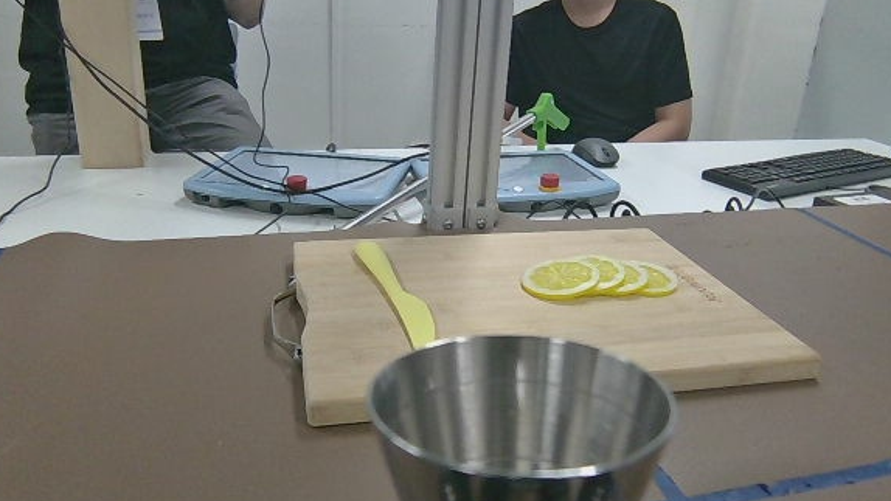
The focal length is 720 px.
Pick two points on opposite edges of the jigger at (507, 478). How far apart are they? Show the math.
Real size ~ 3.9 cm
Opposite edges: (393, 478), (649, 478)
Apparent size = 649 - 393 = 256 px
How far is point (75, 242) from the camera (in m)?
0.619
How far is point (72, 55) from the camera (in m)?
1.097
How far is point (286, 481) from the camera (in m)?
0.361
